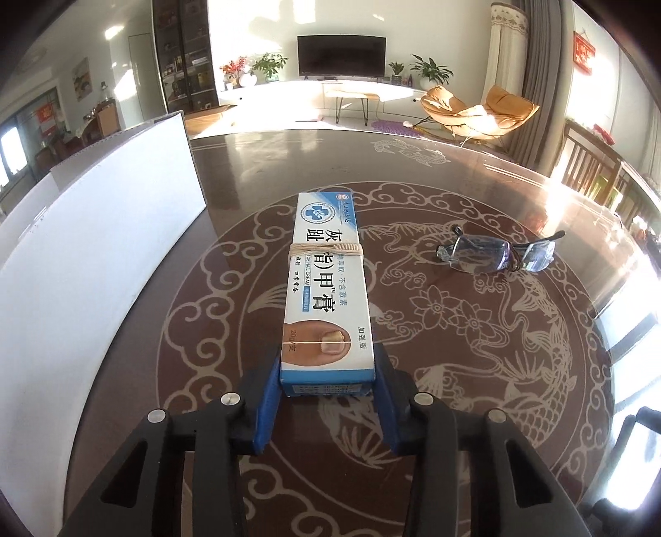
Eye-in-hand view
<question>How far into the scene is point x=344, y=206, counting from the camera?
A) 6 inches B) 4 inches C) 11 inches</question>
<answer>A)</answer>
<question>how far away is point x=331, y=299 from the camera in this shot
A) 5 inches B) 2 inches C) 3 inches D) 8 inches</question>
<answer>A)</answer>
<question>Could you figure out which of point x=417, y=419 and point x=371, y=449 is farther away?
A) point x=417, y=419 B) point x=371, y=449</question>
<answer>B)</answer>
